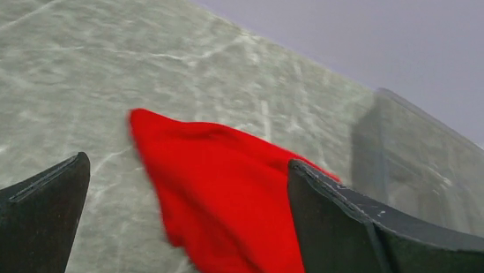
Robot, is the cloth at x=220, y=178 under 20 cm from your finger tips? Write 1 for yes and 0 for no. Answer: 0
